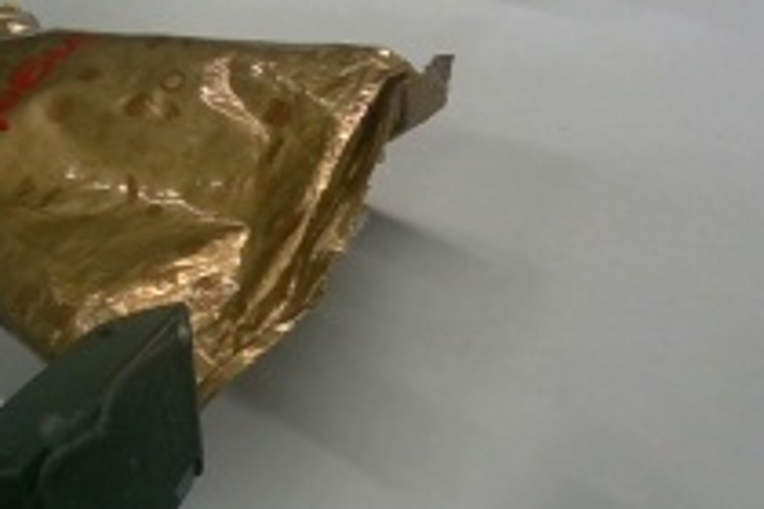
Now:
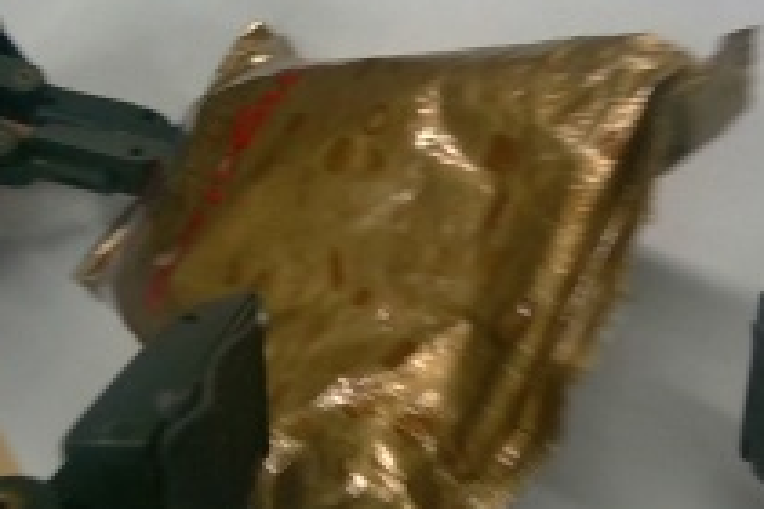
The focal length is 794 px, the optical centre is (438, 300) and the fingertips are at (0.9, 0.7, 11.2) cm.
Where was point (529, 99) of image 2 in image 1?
[300, 78]
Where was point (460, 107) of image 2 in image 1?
[245, 78]
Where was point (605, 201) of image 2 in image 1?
[353, 149]
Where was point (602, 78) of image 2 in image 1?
[353, 70]
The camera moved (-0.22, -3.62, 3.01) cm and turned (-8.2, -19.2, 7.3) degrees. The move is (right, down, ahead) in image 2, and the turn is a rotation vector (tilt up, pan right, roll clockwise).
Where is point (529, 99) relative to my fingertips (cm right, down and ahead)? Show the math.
Match in image 1: (300, 78)
Lens distortion: small
Without the rotation = (300, 78) rotated by (8.2, 19.2, -7.3) degrees = (532, -46)
Shift in y = -46 − 99 = -145 px
Pixels from centre = -46 − 300 = -346 px
Depth = (focal length × move down − pixels from centre × move ahead) / shift = (794 × (-3.62) − (-346) × 3.01) / (-145) = (-2874.28 − (-1041.46)) / (-145) = -1832.82 / (-145) = 12.6 cm
Right of the camera = (x − centre x) × depth / focal length = (529 − 438) × 12.6 / 794 = 1.4 cm
Down from the camera = (y − centre y) × depth / focal length = (99 − 300) × 12.6 / 794 = -3.2 cm
From the fingertips = (right, down, depth) − fingertips = (1.4, -3.2, 12.6) − (0.9, 0.7, 11.2) = (0.5, -3.9, 1.4) cm
Would closing now pinch that exact spot? no
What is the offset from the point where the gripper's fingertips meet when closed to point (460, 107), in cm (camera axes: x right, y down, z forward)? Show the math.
Match in image 1: (245, 78)
Lens distortion: small
Without the rotation = (245, 78) rotated by (8.2, 19.2, -7.3) degrees = (477, -32)
Shift in y = -32 − 107 = -139 px
Pixels from centre = -32 − 300 = -332 px
Depth = (focal length × move down − pixels from centre × move ahead) / shift = (794 × (-3.62) − (-332) × 3.01) / (-139) = (-2874.28 − (-999.32)) / (-139) = -1874.96 / (-139) = 13.5 cm
Right of the camera = (x − centre x) × depth / focal length = (460 − 438) × 13.5 / 794 = 0.4 cm
Down from the camera = (y − centre y) × depth / focal length = (107 − 300) × 13.5 / 794 = -3.3 cm
From the fingertips = (right, down, depth) − fingertips = (0.4, -3.3, 13.5) − (0.9, 0.7, 11.2) = (-0.5, -4.0, 2.3) cm
Would closing now pinch that exact spot? no
